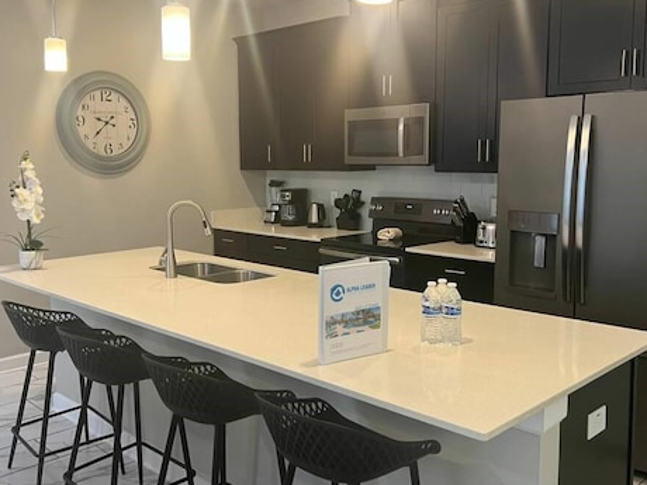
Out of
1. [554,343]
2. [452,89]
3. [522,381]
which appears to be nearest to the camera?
[522,381]

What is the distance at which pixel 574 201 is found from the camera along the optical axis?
10.1 feet

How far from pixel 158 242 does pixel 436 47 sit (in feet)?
8.36

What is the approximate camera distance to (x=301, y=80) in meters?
5.00

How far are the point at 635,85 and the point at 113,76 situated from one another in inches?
133

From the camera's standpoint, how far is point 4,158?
4242 mm

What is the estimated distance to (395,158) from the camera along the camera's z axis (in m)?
4.36

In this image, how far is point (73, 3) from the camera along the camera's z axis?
14.6 feet

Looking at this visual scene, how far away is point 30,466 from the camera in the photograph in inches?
124

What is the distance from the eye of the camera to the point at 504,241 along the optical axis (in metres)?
3.39

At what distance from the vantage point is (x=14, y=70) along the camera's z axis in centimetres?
423

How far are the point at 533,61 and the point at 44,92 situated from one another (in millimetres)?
3120

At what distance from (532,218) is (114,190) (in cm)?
300

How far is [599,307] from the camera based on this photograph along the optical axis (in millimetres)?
3108

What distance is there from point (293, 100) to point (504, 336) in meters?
3.37

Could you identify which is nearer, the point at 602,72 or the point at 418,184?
the point at 602,72

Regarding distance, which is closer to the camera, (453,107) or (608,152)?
(608,152)

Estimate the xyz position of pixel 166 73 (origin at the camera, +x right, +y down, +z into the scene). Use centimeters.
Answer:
(-121, -130, 505)

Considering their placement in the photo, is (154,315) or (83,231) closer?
(154,315)

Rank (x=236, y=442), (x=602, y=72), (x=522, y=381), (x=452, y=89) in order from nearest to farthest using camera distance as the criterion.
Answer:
(x=522, y=381), (x=236, y=442), (x=602, y=72), (x=452, y=89)

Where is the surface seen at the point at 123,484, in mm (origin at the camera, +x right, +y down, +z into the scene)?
(-901, 1086, 2967)

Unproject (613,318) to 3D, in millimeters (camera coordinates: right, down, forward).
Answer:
(1313, 343, 3073)

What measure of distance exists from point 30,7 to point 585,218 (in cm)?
364
